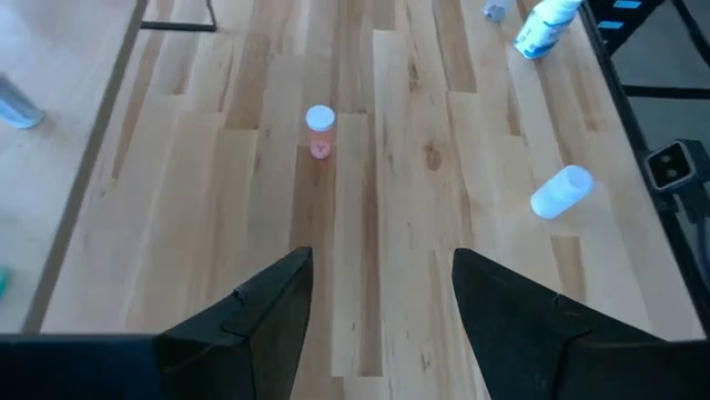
Which vertical edge of the frame is the closest one to the bottle at (x=568, y=187), left or right?

right

If the goal is to get the bottle at (x=568, y=187) farther from the photo's vertical midline, should I tap its right or left side?

left

In the camera's view, would moving the gripper a little to the right bring it sideways nearer to the white cap at (x=318, y=116)?

no

